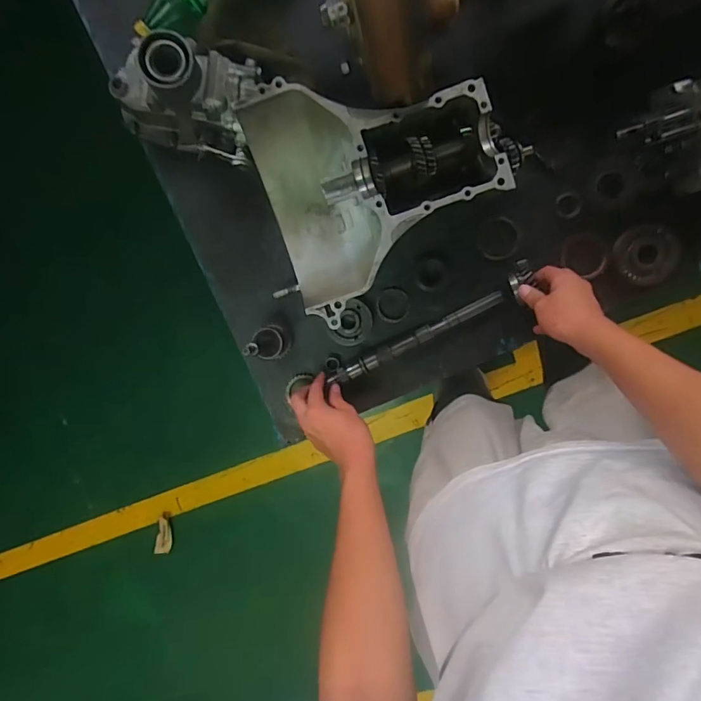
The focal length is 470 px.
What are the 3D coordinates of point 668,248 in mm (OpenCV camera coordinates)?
(431, -138, 639)

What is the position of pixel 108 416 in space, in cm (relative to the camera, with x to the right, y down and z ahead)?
(-85.9, 23.3, 168.0)

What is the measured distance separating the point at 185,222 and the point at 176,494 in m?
1.111

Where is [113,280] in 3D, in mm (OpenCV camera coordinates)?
(-828, -244, 1650)

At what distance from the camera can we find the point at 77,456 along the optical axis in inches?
64.99

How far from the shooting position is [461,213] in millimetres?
654

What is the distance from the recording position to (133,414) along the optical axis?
5.615ft

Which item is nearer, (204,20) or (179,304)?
(204,20)

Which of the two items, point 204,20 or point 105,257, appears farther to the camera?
point 105,257

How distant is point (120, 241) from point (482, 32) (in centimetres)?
141.4

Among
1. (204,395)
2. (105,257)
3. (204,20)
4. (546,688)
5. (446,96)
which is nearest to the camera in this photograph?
(546,688)

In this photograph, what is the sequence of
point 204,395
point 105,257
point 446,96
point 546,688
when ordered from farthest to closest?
point 204,395 → point 105,257 → point 446,96 → point 546,688

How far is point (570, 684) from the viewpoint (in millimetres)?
252

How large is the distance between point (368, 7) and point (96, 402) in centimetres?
159.2

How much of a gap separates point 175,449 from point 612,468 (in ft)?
5.444

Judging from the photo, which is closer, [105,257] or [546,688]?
[546,688]

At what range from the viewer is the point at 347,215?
68.5 centimetres

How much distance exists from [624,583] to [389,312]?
18.80 inches

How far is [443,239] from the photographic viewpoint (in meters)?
0.668

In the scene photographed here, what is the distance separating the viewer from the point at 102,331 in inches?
65.24

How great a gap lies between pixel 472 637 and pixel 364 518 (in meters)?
0.207

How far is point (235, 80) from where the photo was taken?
1.947 feet

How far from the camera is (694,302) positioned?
1279 mm
